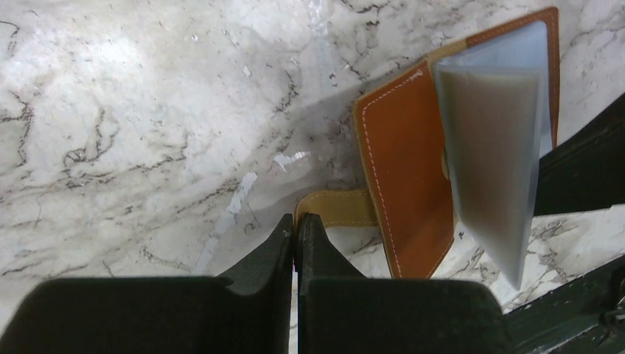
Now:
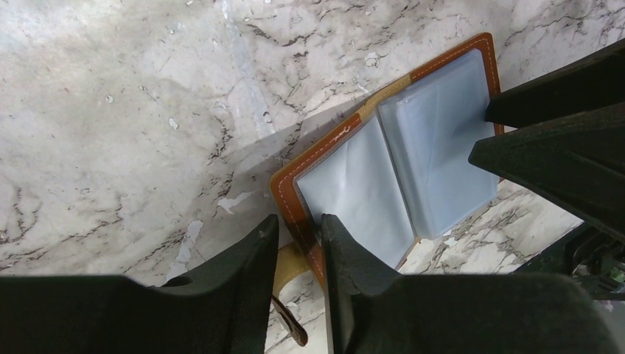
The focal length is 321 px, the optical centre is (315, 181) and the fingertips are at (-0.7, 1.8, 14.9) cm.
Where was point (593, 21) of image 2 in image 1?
out of view
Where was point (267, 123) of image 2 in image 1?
[332, 86]
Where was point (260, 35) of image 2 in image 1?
[338, 0]
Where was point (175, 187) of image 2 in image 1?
[237, 135]
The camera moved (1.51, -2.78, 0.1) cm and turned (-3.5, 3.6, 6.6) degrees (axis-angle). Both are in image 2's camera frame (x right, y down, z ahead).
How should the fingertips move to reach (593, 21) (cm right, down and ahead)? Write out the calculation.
Match in image 1: out of view, so can't triangulate
Estimated depth: about 22.2 cm
Right of the camera: about 19.5 cm
Down from the camera: about -11.2 cm
From the fingertips = (right, down, depth) - fingertips = (19.5, -11.2, 22.2) - (-0.7, 1.8, 14.9) = (20.2, -13.0, 7.3) cm
Between the fingers? no
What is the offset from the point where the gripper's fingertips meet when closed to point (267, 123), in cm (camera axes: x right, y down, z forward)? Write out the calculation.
Match in image 1: (332, 86)
Lens distortion: small
Corrected for the turn = (332, 86) rotated by (3.5, -3.6, -6.6) degrees = (300, 64)
Parallax in y = 64 - 123 = -59 px
Pixels from centre = 64 - 181 = -117 px
Depth = (focal length * move down - pixels from centre * move ahead) / parallax = (321 * (-2.78) - (-117) * 0.1) / (-59) = (-892.38 - (-11.7)) / (-59) = -880.68 / (-59) = 14.9 cm
Right of the camera = (x - centre x) * depth / focal length = (267 - 315) * 14.9 / 321 = -2.2 cm
Down from the camera = (y - centre y) * depth / focal length = (123 - 181) * 14.9 / 321 = -2.7 cm
From the fingertips = (right, down, depth) - fingertips = (-2.2, -2.7, 14.9) - (-0.7, 1.8, 14.9) = (-1.5, -4.5, 0.0) cm
Between the fingers? no
